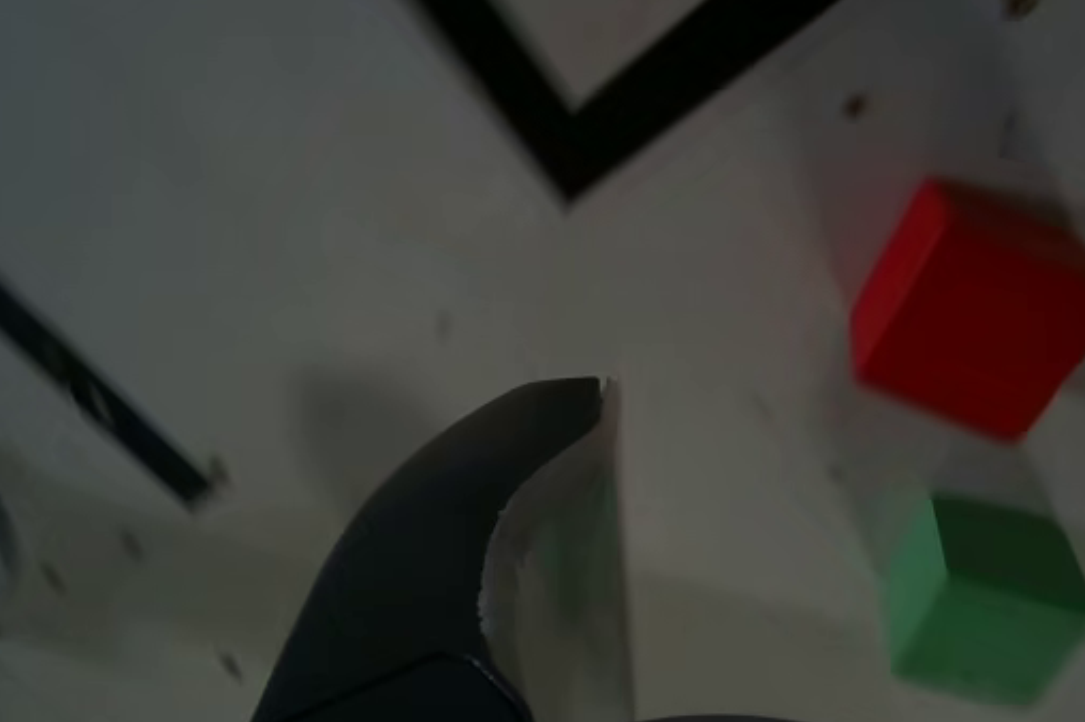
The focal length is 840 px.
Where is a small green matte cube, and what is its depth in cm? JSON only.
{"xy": [989, 599], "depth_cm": 21.1}
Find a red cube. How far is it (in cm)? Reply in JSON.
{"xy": [981, 306], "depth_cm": 17.2}
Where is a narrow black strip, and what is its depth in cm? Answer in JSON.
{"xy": [41, 349], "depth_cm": 28.2}
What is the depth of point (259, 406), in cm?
27.6
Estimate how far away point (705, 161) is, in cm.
20.8
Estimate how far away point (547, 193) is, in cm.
22.0
